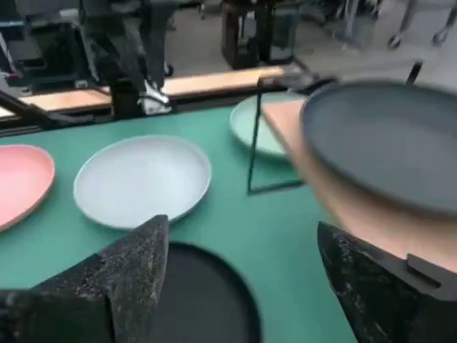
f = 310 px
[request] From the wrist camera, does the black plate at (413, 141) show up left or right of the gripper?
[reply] right
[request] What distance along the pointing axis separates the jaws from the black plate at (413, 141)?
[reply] 18.5cm
